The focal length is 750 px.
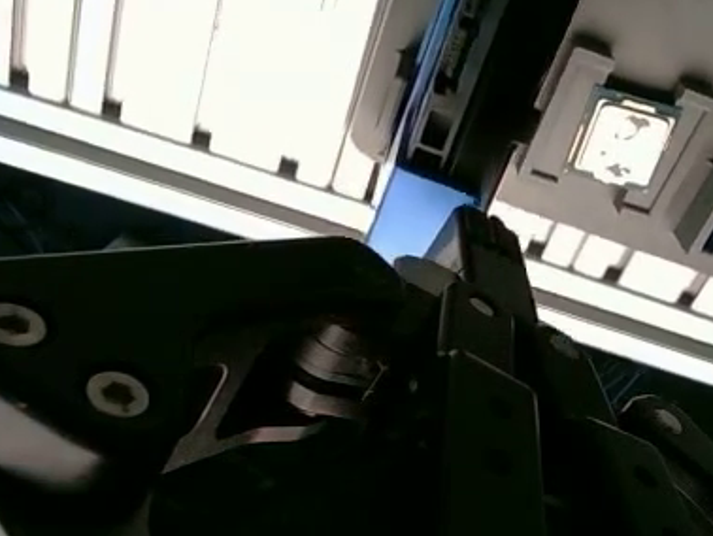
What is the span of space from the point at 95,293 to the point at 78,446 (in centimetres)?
2.2

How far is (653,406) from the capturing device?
0.385 feet

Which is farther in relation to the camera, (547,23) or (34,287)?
(547,23)

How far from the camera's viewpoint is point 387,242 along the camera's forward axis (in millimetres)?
175

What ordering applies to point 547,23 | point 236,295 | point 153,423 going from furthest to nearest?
point 547,23, point 236,295, point 153,423

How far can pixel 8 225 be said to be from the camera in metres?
1.324

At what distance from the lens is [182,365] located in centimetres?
8.1

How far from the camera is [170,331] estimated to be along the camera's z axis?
3.36 inches

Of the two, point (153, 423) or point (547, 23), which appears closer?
point (153, 423)

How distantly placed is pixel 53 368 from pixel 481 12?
4.46 inches

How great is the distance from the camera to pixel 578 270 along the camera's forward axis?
35.0cm

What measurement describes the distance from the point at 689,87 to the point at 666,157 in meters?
0.029

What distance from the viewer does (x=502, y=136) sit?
163 millimetres

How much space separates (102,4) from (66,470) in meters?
0.286

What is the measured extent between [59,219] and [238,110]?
3.528 ft

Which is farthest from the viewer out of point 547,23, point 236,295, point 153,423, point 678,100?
point 678,100

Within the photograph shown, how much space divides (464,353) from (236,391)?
3.1 cm

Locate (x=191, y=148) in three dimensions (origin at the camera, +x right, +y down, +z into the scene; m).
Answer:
(-0.072, -0.053, 0.341)

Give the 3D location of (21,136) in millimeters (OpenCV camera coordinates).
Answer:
(-148, -58, 346)

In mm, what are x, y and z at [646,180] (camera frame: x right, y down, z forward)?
(121, -37, 304)

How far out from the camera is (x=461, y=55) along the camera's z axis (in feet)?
0.512

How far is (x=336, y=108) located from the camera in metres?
0.325
